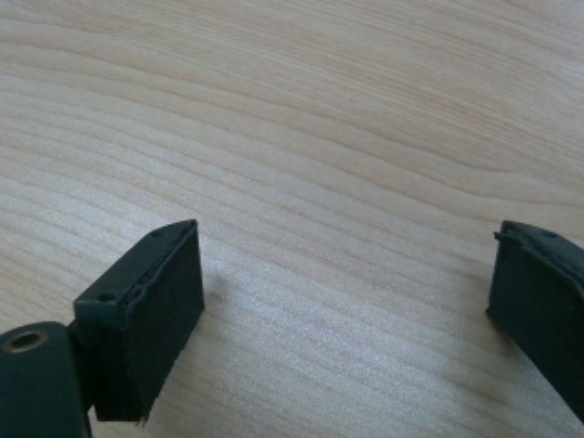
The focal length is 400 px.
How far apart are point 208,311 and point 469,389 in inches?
2.65

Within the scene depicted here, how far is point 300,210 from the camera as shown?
117 millimetres

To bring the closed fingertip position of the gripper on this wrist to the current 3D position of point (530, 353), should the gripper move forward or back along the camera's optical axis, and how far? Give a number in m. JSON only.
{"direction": "back", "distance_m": 0.039}

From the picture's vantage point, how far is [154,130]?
134 millimetres

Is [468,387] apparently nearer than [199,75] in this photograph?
Yes

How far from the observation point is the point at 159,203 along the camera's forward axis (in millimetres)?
120

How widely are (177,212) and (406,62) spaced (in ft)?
0.320

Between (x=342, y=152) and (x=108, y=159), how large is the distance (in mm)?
74

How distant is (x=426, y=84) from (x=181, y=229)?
102 millimetres

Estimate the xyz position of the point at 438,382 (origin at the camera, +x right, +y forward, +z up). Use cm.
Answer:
(3.5, 9.3, -3.9)

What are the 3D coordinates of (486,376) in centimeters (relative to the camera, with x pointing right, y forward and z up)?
(4.7, 9.3, -3.8)

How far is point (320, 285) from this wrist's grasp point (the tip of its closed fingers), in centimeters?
1.5

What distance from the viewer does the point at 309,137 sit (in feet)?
0.426

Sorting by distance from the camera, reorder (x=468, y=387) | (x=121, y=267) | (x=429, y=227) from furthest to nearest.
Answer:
(x=429, y=227), (x=468, y=387), (x=121, y=267)

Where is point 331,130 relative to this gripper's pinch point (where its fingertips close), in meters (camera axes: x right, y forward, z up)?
(-0.002, 0.019, 0.036)

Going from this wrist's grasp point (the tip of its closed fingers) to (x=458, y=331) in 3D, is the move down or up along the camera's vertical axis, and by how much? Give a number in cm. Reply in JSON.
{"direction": "down", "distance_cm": 2.2}

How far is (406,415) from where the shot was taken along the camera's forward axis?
0.090 metres

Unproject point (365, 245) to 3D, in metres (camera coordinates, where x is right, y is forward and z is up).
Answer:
(0.021, 0.111, -0.007)

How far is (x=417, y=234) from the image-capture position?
11.2 cm

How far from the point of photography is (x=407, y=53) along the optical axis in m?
0.147

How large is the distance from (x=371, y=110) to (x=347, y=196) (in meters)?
0.035

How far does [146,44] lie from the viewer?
15.5 centimetres

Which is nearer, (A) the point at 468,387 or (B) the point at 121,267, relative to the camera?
(B) the point at 121,267

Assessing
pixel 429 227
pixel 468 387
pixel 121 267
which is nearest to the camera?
pixel 121 267

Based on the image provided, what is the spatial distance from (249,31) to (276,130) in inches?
2.05

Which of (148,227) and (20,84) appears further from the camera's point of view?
(20,84)

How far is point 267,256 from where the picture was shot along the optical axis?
4.37 inches
